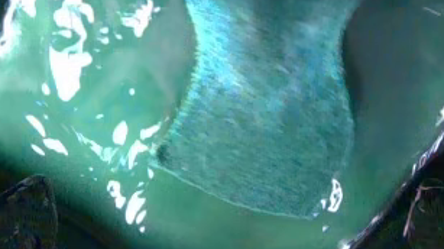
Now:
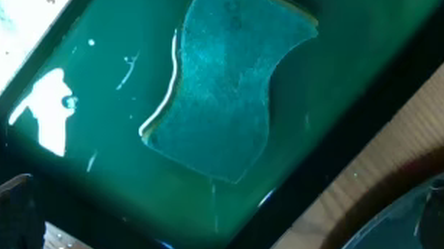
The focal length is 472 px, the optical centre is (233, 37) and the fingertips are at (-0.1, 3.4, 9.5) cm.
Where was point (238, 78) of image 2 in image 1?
[281, 42]
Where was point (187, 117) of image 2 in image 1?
[209, 116]
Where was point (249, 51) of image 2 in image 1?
out of view
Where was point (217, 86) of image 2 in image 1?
[248, 59]
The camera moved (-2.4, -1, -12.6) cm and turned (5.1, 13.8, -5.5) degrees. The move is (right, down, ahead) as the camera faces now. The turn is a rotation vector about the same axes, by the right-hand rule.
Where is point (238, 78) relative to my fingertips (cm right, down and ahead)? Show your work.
Match in image 1: (281, 42)
Lens distortion: small
Corrected for the turn = (281, 42) rotated by (-5.1, -13.8, 5.5) degrees = (164, 84)
Shift in x = 164 − 238 = -74 px
Pixels from centre = 164 − 233 = -69 px
Depth = (focal length × move right − pixels from centre × move ahead) / shift = (472 × (-2.4) − (-69) × (-12.6)) / (-74) = (-1132.8 − 869.4) / (-74) = -2002.2 / (-74) = 27.1 cm
Right of the camera = (x − centre x) × depth / focal length = (238 − 233) × 27.1 / 472 = 0.3 cm
Down from the camera = (y − centre y) × depth / focal length = (78 − 37) × 27.1 / 472 = 2.4 cm
Offset = (right, down, depth) − fingertips = (0.3, 2.4, 27.1) − (-0.1, 3.4, 9.5) = (0.4, -1.0, 17.6) cm
Between the fingers? no
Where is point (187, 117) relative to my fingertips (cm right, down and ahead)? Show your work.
Match in image 1: (209, 116)
Lens distortion: small
Corrected for the turn = (209, 116) rotated by (-5.1, -13.8, 5.5) degrees = (79, 156)
Shift in x = 79 − 187 = -108 px
Pixels from centre = 79 − 233 = -154 px
Depth = (focal length × move right − pixels from centre × move ahead) / shift = (472 × (-2.4) − (-154) × (-12.6)) / (-108) = (-1132.8 − 1940.4) / (-108) = -3073.2 / (-108) = 28.5 cm
Right of the camera = (x − centre x) × depth / focal length = (187 − 233) × 28.5 / 472 = -2.8 cm
Down from the camera = (y − centre y) × depth / focal length = (117 − 37) × 28.5 / 472 = 4.8 cm
Offset = (right, down, depth) − fingertips = (-2.8, 4.8, 28.5) − (-0.1, 3.4, 9.5) = (-2.7, 1.4, 19.0) cm
Between the fingers? no
